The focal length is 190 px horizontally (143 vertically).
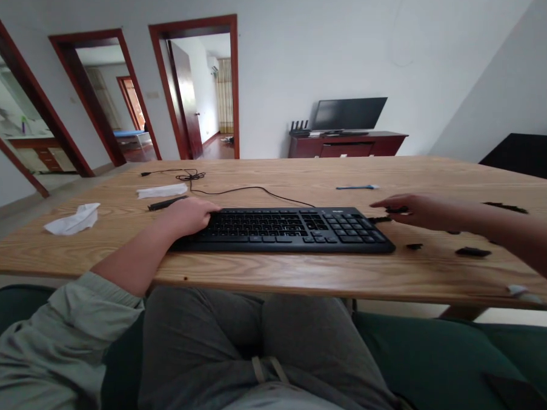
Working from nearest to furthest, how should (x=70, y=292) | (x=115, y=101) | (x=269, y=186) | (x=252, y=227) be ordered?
(x=70, y=292)
(x=252, y=227)
(x=269, y=186)
(x=115, y=101)

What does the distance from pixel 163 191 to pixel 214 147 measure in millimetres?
4859

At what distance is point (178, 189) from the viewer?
0.516 meters

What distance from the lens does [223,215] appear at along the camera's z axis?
1.306 feet

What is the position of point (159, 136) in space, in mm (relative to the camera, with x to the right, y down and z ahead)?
(-1550, -1259, 2235)

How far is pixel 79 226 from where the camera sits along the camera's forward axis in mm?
327

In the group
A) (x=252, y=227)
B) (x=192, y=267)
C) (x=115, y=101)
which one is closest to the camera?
(x=192, y=267)

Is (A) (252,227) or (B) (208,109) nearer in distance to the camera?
(A) (252,227)

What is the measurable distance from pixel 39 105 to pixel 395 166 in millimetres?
3093

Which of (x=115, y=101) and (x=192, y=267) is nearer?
(x=192, y=267)

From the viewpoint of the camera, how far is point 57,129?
1.552m

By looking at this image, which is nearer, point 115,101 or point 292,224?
point 292,224

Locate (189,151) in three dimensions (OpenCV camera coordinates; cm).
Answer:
(-126.2, -109.0, 260.8)

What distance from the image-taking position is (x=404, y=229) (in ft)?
1.441

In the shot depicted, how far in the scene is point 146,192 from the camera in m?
0.485

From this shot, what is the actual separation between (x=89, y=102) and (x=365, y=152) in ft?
11.161

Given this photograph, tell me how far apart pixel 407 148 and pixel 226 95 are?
5.157m

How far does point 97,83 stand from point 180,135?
4.779m

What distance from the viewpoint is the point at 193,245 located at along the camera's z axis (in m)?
0.319

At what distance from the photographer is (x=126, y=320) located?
19.9 cm

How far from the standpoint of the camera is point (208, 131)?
442.1 cm

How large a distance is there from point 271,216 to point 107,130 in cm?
311.7

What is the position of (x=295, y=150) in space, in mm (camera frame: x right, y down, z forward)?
(258, -900, 2445)
